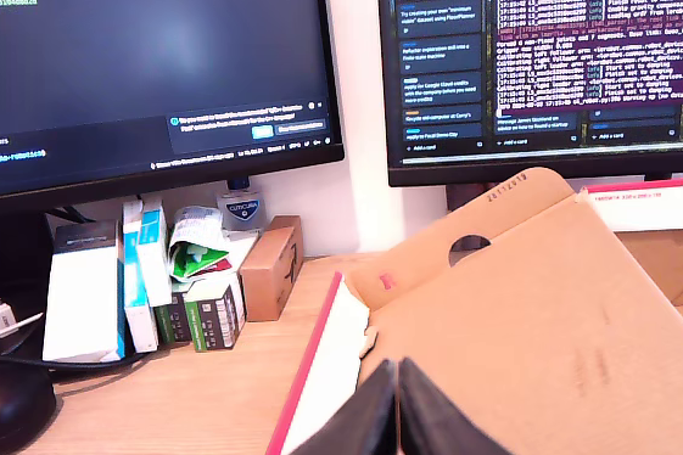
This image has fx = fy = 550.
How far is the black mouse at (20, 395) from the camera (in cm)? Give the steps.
Physical size ≈ 6.6 cm
Endpoints: (20, 364), (20, 450)
Size in the image = 450 - 364 = 86 px
Depth = focal length × physical size / size in the image = 550 × 6.6 / 86 = 42.2 cm
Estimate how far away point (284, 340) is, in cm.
50.6
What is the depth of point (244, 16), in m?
0.48
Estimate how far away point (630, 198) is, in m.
0.44
